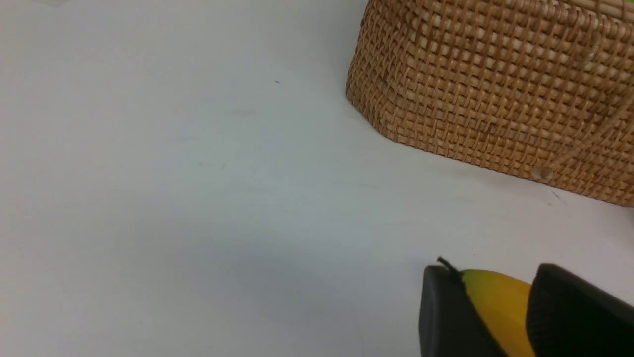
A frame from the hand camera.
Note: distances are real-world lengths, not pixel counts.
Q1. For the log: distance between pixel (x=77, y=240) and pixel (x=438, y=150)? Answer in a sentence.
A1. The 3D distance between pixel (x=77, y=240) and pixel (x=438, y=150) comes to 0.237 meters.

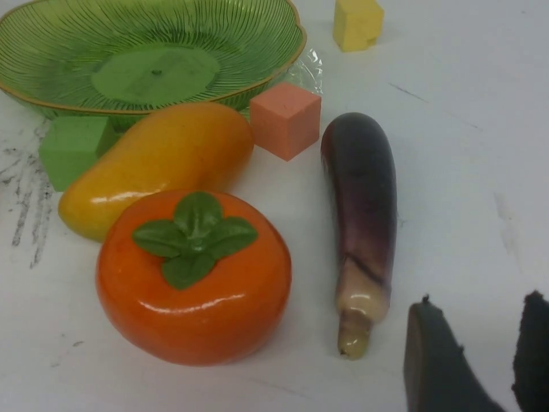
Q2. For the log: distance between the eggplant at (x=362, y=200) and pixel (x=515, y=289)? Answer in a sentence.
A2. The 3D distance between the eggplant at (x=362, y=200) and pixel (x=515, y=289) comes to 0.096 meters.

